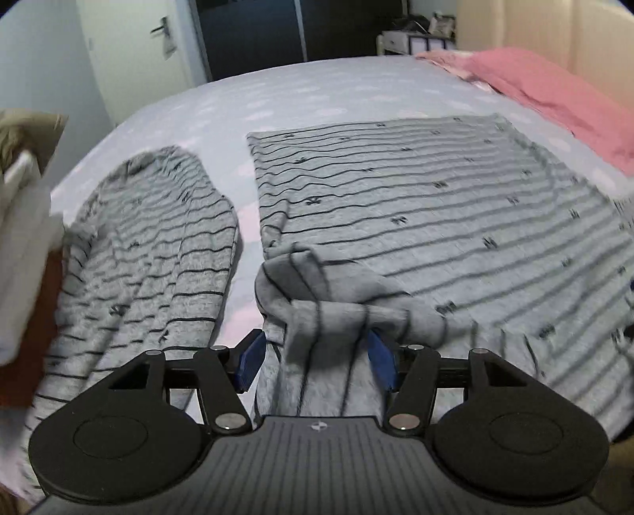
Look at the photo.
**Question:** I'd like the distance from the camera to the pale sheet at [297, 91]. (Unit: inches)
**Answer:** about 28.4 in

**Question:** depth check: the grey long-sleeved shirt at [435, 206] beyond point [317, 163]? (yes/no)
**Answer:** no

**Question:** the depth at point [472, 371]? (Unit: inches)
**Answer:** about 3.1 in

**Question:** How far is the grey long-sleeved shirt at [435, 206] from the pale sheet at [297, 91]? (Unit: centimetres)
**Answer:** about 60.8 cm

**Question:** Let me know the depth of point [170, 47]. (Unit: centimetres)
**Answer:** about 156.1 cm

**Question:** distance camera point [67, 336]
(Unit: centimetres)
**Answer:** about 23.0 cm

